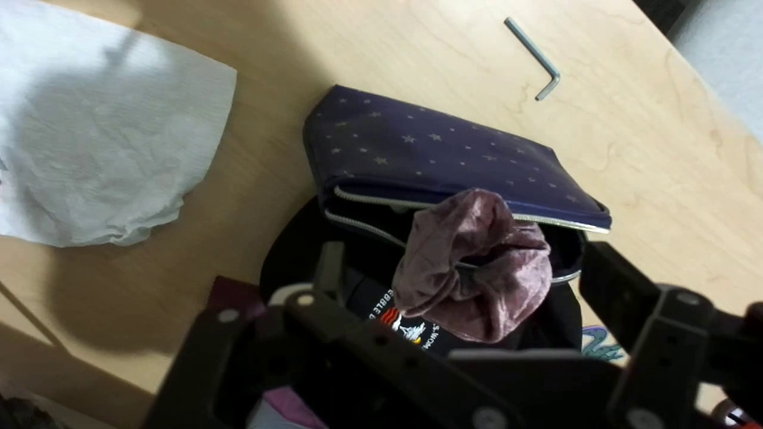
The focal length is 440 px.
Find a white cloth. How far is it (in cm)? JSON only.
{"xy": [115, 97], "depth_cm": 29.7}
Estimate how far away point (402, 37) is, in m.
0.295
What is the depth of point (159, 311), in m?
0.373
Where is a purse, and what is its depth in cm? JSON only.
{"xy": [398, 154], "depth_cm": 23.7}
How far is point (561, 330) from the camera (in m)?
0.333
